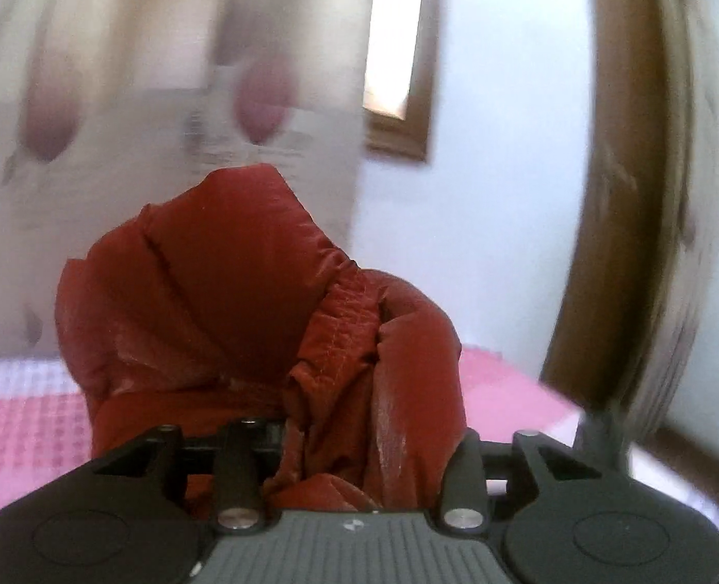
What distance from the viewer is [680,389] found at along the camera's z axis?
1.033m

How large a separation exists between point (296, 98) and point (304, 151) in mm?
76

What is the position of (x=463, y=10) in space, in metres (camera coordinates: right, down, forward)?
(0.197, -0.536, 0.563)

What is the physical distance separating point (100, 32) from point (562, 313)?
3.653ft

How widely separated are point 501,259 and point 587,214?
351mm

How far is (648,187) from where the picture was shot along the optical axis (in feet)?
3.163

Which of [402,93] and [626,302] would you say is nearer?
[402,93]

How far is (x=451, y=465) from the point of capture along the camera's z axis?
7.4cm

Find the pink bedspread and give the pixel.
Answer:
(6, 425)

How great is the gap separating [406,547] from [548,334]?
1000mm

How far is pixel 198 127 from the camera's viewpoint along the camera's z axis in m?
0.405

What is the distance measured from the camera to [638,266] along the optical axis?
3.443ft

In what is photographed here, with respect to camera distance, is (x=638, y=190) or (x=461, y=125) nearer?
(x=461, y=125)

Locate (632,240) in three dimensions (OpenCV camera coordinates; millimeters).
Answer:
(883, -179, 1008)

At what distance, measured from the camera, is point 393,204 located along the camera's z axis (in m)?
0.622

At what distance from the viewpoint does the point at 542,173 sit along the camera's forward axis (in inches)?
30.00

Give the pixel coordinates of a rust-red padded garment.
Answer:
(213, 291)

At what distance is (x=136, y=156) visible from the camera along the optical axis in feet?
1.257

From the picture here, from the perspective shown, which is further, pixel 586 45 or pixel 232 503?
pixel 586 45
